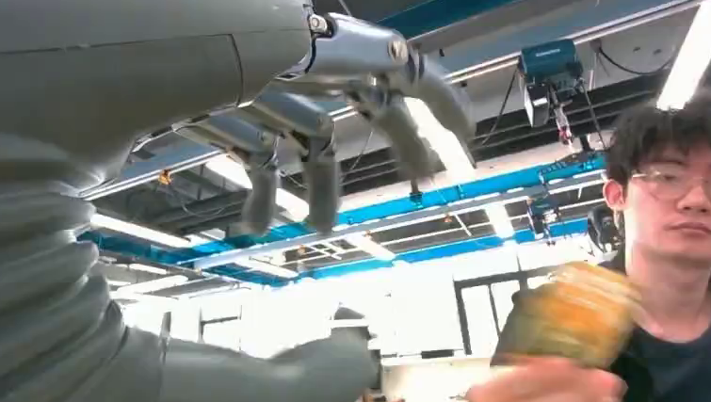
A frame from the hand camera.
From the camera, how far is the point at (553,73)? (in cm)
About 187.9 cm from the camera.
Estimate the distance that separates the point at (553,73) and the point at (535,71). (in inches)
~3.6 in
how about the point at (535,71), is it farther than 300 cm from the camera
No.
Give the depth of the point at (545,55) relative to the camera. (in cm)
The depth is 184.0 cm.
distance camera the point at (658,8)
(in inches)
Around 72.4 in.
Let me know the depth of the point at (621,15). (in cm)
It's roughly 190.9 cm from the lens.
